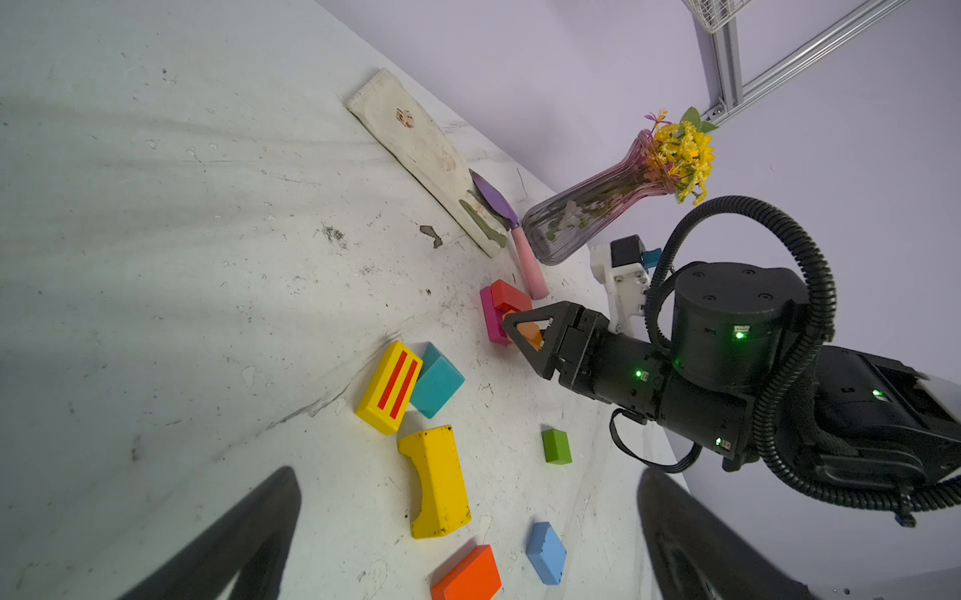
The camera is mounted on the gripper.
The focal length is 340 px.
(1) What does the striped block @ <382, 409> measure across (cm)? Tell me briefly.
Solution: Just about 3.0 cm.
(2) How long does the striped block @ <382, 409> measure from end to end (cm)? Tell me briefly.
Solution: 5.8 cm.
(3) Quick check: how far is the red block @ <472, 582> from the thick pink handle @ <538, 288> (cm)? Answer in a sentence.
Solution: It's about 33.3 cm.
(4) Tell me how far into the scene the striped block @ <382, 409> sits, measured from the camera. I need it in cm. Tell me briefly.
Solution: Maybe 22.5 cm.
(5) Depth reading at the thick pink handle @ <538, 288> (cm)? Answer in a sentence.
Solution: It's roughly 48.3 cm from the lens.
(6) Determine the distance from the green block @ <555, 438> to the striped block @ <382, 409>. I need it in cm. Tell me briefly.
Solution: ~21.7 cm
